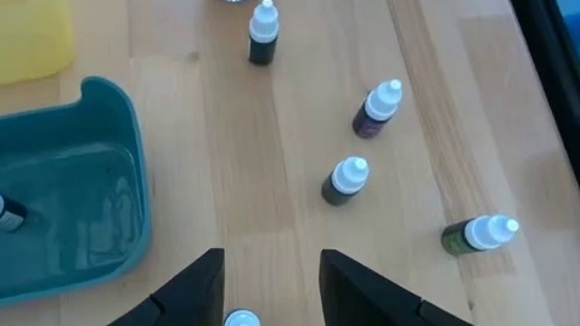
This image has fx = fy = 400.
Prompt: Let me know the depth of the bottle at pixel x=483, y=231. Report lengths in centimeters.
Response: 20.4 centimetres

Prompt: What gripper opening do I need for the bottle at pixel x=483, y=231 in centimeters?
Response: 1.8 centimetres

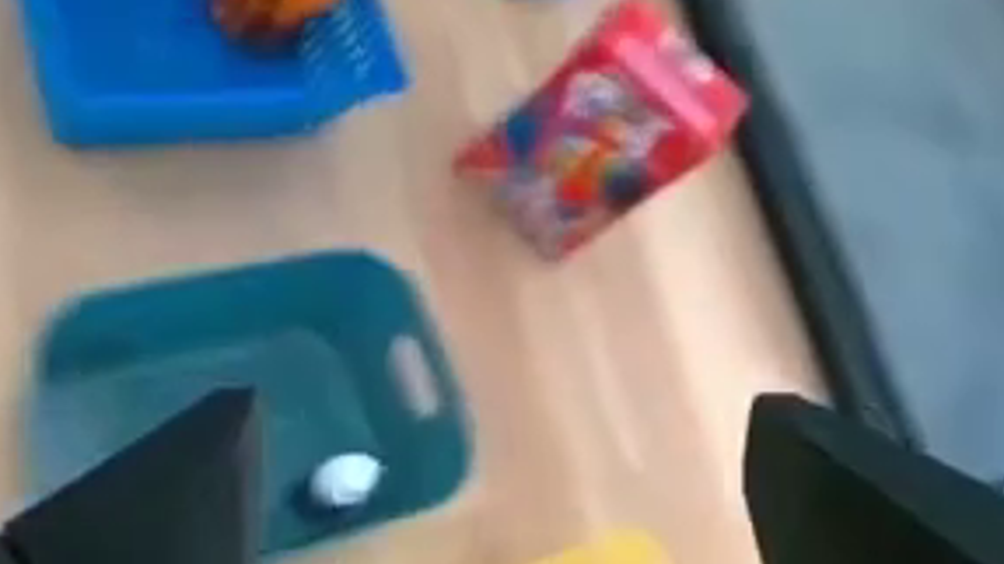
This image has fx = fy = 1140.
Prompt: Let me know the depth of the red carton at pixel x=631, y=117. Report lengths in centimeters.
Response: 49.0 centimetres

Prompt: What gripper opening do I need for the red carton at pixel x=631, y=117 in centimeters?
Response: 6.9 centimetres

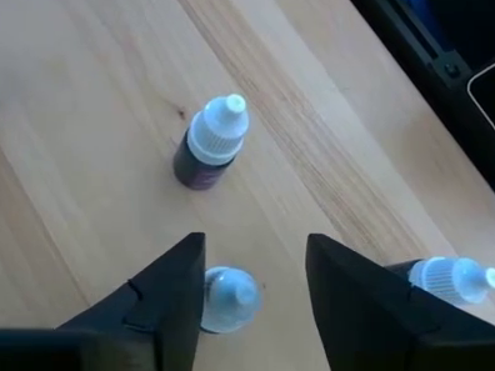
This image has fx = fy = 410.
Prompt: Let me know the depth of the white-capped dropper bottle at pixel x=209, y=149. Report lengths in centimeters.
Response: 12.5 centimetres

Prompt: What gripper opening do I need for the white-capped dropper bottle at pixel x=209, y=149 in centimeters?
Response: 1.7 centimetres

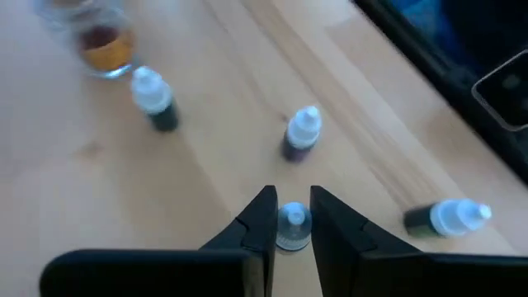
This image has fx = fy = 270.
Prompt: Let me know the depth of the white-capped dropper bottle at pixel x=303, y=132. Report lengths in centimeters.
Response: 13.9 centimetres

